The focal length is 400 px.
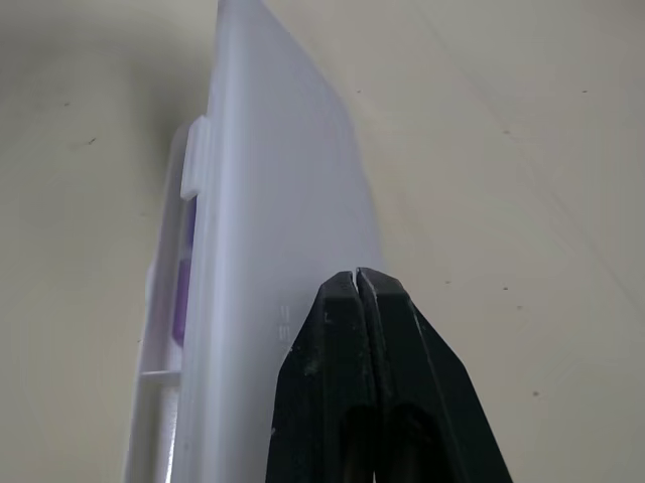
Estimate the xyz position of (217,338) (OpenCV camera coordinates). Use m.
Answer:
(-0.020, 0.020, 0.080)

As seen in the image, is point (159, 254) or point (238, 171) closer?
point (238, 171)

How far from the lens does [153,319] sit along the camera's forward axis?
0.164m

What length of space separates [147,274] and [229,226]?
100 mm

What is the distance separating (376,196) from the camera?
21.4 cm

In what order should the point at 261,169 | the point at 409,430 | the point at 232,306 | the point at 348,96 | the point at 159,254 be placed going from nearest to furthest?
the point at 409,430 → the point at 232,306 → the point at 261,169 → the point at 159,254 → the point at 348,96

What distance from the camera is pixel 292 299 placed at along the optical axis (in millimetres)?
96

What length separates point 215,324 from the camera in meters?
0.081

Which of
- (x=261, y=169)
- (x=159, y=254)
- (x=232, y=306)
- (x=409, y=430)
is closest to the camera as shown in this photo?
(x=409, y=430)

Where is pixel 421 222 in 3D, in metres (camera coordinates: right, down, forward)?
(0.055, -0.010, 0.209)

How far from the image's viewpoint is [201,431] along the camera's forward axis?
72 millimetres

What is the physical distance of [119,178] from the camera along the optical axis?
7.95 inches

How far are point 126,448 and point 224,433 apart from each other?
0.303ft

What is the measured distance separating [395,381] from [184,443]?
0.042 m

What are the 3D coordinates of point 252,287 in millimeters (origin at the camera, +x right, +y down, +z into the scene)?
(-15, 10, 91)

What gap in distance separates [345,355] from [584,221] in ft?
0.749

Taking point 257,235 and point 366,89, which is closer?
point 257,235

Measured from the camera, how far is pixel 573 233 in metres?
0.225

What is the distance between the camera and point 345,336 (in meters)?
0.066

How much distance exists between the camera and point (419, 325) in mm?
68

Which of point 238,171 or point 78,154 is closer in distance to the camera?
point 238,171

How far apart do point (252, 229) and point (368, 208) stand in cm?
11.5
